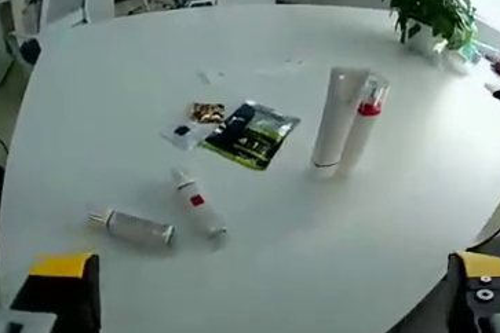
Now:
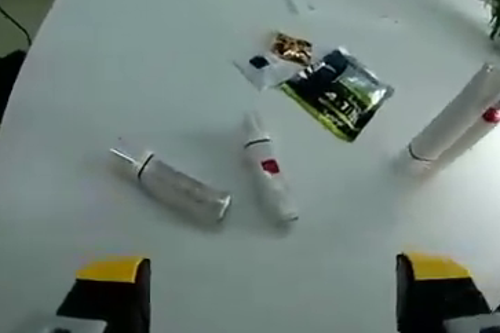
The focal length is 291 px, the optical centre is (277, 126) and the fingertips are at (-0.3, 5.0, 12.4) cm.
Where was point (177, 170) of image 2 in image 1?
[132, 215]
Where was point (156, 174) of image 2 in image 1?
[118, 222]
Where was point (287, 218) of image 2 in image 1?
[214, 233]
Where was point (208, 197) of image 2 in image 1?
[156, 230]
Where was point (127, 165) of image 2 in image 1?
[97, 222]
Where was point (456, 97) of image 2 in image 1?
[325, 107]
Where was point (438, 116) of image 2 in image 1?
[321, 127]
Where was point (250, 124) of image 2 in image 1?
[178, 174]
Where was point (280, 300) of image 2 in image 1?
[226, 297]
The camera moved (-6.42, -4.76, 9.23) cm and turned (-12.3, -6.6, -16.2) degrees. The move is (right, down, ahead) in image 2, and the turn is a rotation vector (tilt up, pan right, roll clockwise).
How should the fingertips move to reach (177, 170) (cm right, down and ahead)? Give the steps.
Same point in image 1: (132, 215)
Lens distortion: too large to triangulate
Estimated depth ~ 27.3 cm
Right of the camera ~ -9.8 cm
Down from the camera ~ 4.3 cm
From the fingertips = (right, down, depth) - fingertips = (-9.8, 4.3, 27.3) - (-0.3, 5.0, 12.4) = (-9.5, -0.7, 14.9) cm
Would the fingertips close on that exact spot? no
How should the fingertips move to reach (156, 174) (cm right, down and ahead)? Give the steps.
Same point in image 1: (118, 222)
Lens distortion: too large to triangulate
Estimated depth ~ 23.6 cm
Right of the camera ~ -10.5 cm
Down from the camera ~ 4.1 cm
From the fingertips = (right, down, depth) - fingertips = (-10.5, 4.1, 23.6) - (-0.3, 5.0, 12.4) = (-10.2, -0.9, 11.2) cm
Would the fingertips close on that exact spot? no
